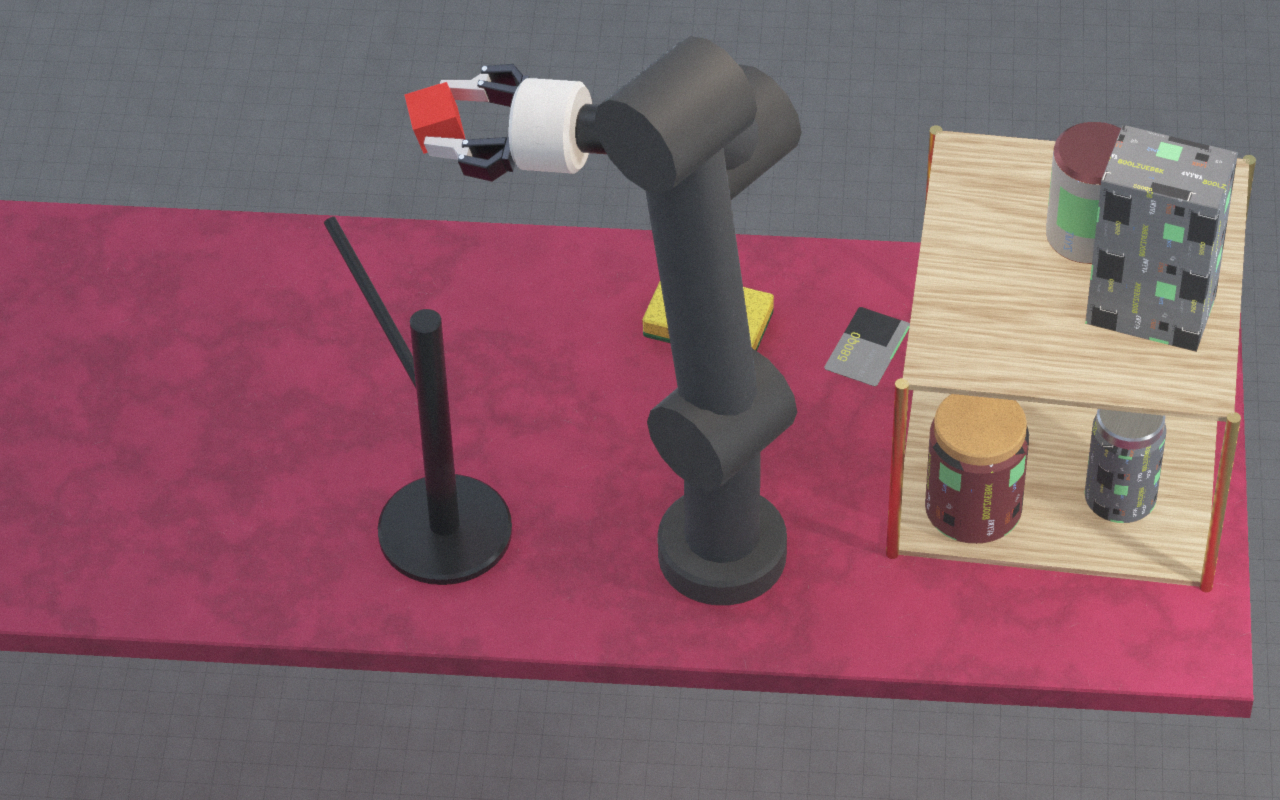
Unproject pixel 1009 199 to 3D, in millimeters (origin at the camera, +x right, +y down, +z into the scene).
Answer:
(329, -179, 3325)

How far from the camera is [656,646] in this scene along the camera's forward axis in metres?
3.31

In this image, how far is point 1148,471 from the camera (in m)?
3.32

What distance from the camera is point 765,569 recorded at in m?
3.32

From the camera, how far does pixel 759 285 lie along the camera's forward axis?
3.58m

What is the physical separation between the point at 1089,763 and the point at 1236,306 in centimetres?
93.5

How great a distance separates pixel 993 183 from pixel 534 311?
488 mm

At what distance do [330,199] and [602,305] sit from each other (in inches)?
43.17

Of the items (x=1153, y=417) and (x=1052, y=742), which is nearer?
(x=1153, y=417)

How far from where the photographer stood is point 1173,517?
133.26 inches

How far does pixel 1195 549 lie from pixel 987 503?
0.20 m

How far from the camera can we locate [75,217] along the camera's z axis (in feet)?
11.99

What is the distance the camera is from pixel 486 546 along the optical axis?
11.050 ft

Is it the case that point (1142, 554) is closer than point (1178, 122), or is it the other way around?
point (1142, 554)

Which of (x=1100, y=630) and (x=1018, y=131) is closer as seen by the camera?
(x=1100, y=630)

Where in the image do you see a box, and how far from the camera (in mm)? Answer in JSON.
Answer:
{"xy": [1160, 237], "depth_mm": 3116}

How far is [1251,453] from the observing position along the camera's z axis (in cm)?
431.6

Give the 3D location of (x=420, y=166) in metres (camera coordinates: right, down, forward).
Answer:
(-0.272, -0.290, 4.632)
